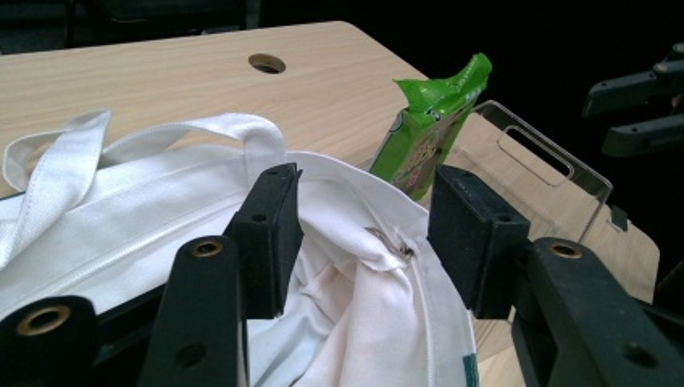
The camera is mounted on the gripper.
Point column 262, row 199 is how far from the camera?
The camera sees point column 262, row 199 at a depth of 8.7 centimeters.

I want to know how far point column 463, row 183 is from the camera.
The distance from the camera to point column 463, row 183 is 9.9 centimeters.

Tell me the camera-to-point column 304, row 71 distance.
The distance between the lens and point column 304, row 71 is 47.7 centimeters.

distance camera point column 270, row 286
In camera coordinates, point column 270, row 286 has a depth of 7.9 centimeters.

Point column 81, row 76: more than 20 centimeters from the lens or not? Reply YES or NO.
YES

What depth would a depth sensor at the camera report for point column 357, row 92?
In camera coordinates, point column 357, row 92 has a depth of 48.3 centimeters.

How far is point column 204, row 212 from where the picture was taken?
The z-distance from the camera to point column 204, row 212 is 20.3 centimeters.

